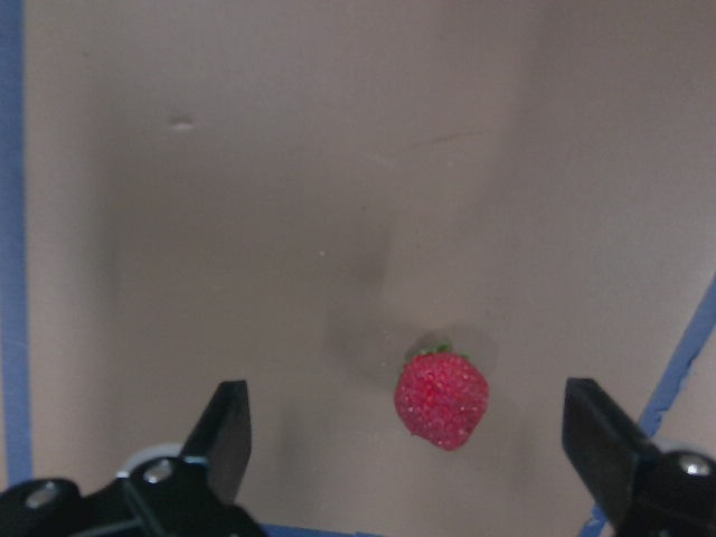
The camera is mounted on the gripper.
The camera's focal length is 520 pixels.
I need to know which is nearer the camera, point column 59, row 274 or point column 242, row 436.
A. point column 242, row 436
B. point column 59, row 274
A.

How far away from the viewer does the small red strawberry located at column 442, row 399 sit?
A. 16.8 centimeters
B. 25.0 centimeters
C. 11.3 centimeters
A.

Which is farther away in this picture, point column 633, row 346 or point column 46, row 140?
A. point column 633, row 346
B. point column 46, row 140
A.

